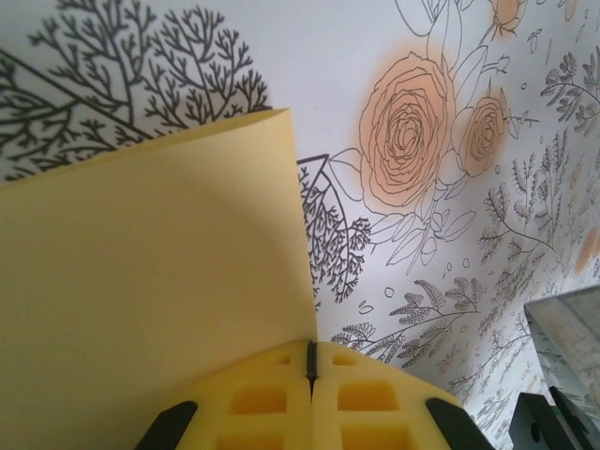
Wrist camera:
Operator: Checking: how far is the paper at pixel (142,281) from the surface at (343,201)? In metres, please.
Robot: 0.047 m
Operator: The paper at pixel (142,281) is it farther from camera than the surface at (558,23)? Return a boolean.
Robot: false
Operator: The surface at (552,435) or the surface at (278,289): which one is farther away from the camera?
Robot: the surface at (552,435)
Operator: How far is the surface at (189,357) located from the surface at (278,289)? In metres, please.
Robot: 0.022 m
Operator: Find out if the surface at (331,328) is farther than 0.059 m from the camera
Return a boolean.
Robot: true
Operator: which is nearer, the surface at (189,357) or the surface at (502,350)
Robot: the surface at (189,357)
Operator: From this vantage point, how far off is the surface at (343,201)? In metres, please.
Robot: 0.086 m
